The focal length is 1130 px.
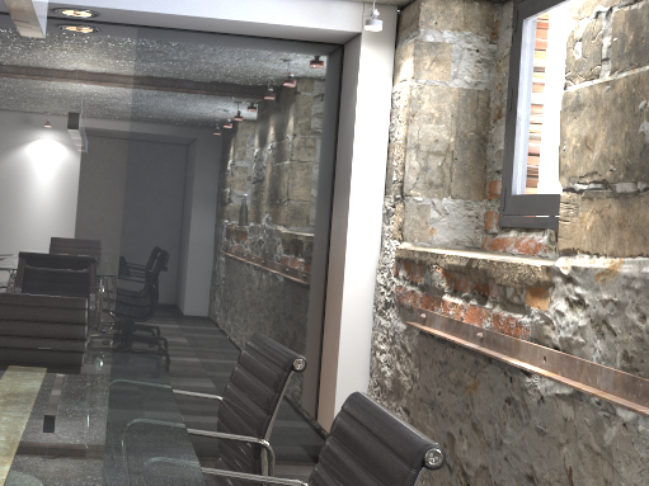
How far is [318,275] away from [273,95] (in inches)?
35.1

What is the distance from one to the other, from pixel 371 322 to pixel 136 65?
1627mm

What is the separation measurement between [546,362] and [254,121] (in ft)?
8.54

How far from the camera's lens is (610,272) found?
2811 mm

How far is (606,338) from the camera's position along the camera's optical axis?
281cm

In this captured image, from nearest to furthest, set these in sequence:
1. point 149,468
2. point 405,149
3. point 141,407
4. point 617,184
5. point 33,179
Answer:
point 149,468
point 141,407
point 617,184
point 405,149
point 33,179

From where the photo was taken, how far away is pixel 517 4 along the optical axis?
463 centimetres

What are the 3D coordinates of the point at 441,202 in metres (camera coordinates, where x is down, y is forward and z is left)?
(-0.17, 4.81, -0.49)

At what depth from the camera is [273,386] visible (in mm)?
2575

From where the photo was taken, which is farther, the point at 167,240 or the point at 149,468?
the point at 167,240

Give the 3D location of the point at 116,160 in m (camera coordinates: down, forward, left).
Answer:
(-0.39, 5.26, 0.98)

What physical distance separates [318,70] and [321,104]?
0.17 meters

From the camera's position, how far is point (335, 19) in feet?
16.5

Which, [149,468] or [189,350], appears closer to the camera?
[149,468]

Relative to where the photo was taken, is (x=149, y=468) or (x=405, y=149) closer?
(x=149, y=468)

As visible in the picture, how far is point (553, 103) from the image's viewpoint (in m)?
4.27

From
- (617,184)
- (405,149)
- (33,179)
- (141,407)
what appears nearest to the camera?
(141,407)

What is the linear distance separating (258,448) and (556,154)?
2.11 metres

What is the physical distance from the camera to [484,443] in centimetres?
360

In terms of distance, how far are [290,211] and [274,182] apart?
158mm

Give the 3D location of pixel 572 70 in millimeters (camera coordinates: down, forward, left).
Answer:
(-475, 3124, -677)

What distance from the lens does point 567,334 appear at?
3018mm

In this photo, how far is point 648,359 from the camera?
2.61 meters
